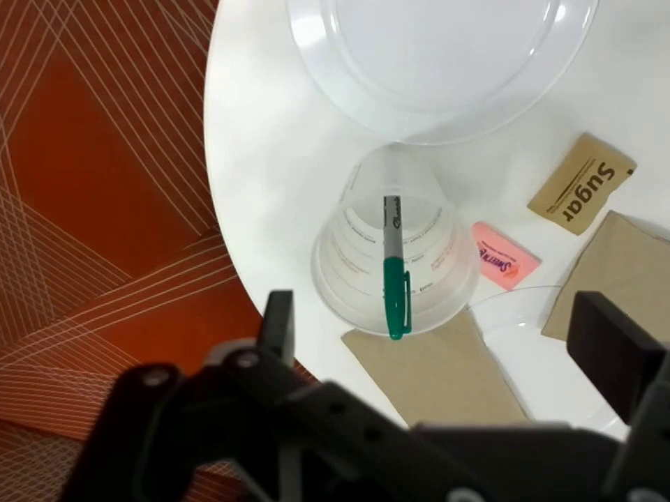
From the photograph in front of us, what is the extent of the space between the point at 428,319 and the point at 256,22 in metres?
0.224

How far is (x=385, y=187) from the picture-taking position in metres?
0.276

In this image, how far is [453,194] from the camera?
0.381 metres

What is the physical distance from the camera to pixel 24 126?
713mm

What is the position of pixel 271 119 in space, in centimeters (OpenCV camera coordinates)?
(-4.6, -9.5, 37.1)

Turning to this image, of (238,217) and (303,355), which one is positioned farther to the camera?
(303,355)

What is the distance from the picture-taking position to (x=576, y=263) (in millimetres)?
395

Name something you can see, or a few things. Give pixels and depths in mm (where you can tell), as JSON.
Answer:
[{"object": "pink packet", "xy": [504, 256], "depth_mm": 400}, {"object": "white round table", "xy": [254, 174], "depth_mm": 393}, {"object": "clear plate", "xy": [442, 118]}, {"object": "cup", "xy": [341, 275], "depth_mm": 332}, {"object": "sugar packet", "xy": [581, 183], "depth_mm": 360}]

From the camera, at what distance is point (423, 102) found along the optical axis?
349 millimetres

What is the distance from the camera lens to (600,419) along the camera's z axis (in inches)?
18.71

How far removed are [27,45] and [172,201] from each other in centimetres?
26.2

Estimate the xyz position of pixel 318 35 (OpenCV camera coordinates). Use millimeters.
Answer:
(-11, -141, 335)

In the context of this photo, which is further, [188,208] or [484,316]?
[188,208]

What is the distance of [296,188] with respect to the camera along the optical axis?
1.296 ft

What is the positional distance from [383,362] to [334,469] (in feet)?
1.289

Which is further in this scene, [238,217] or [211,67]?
[238,217]

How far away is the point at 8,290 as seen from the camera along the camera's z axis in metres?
0.845

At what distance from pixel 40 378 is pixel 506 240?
88.6 cm
